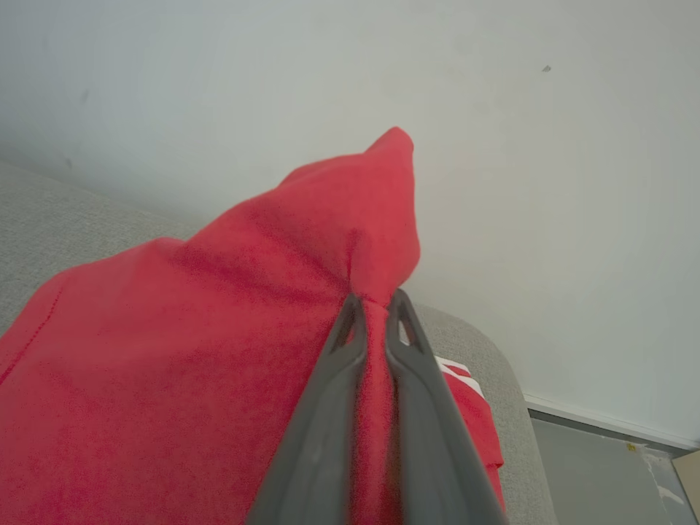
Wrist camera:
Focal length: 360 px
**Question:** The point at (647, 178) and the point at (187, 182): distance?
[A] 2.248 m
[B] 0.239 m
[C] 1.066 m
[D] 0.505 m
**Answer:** [D]

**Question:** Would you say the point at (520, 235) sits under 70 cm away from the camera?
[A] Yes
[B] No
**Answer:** [A]

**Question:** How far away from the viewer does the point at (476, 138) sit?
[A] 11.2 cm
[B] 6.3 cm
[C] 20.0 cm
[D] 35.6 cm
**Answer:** [D]

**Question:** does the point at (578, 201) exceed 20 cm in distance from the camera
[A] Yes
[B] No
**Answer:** [A]

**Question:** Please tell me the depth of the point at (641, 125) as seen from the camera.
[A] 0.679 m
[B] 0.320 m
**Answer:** [B]

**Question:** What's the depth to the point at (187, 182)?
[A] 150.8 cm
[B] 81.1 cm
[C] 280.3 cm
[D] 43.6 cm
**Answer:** [D]

